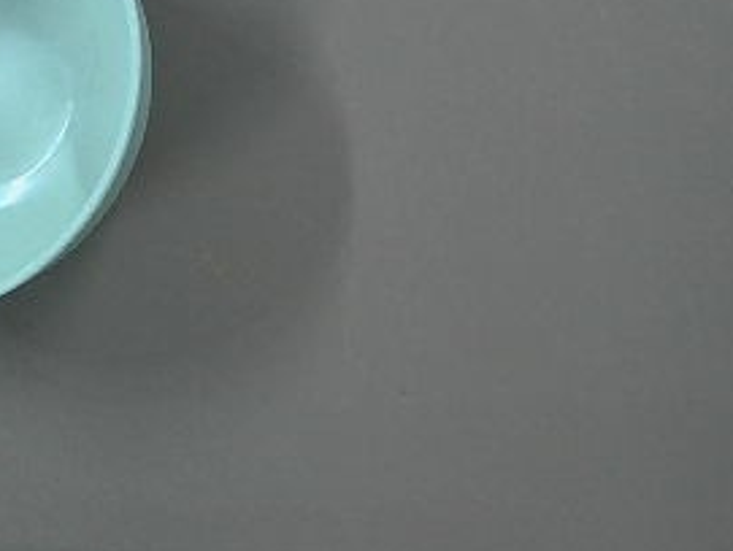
Depth of pixel (x=204, y=468) from the viewer? No need to be exact. Reply in plain English.
Answer: Somewhere near 38 cm.
Work out how far pixel (x=352, y=484) is from the camera's viewpoint. No need to be exact. Reply in plain English.
Answer: It's about 37 cm away.
Tell me how far into the scene pixel (x=512, y=271) sits, measured from the camera. No need to be exact. Reply in plain English.
Answer: It's about 37 cm away.
